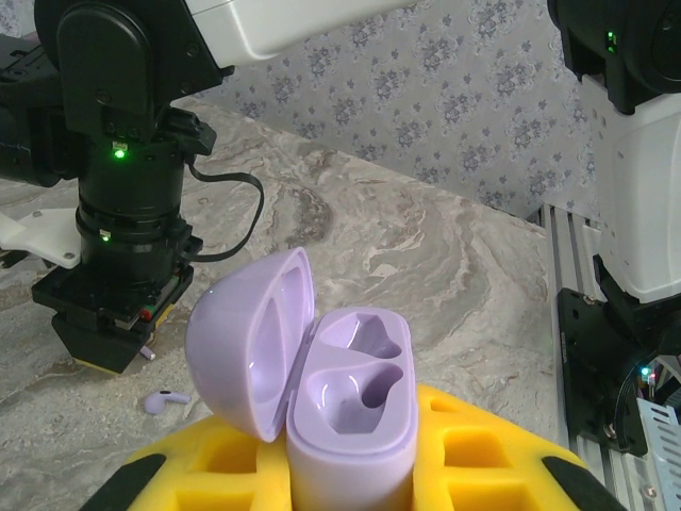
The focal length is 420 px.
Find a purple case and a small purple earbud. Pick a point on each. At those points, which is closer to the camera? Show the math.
Purple case: pixel (334, 378), depth ≈ 7.3 cm
Small purple earbud: pixel (154, 401), depth ≈ 31.2 cm
Depths: 7.3 < 31.2
Closer: purple case
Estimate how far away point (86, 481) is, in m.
0.273
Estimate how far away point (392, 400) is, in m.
0.067
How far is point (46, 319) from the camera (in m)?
0.350
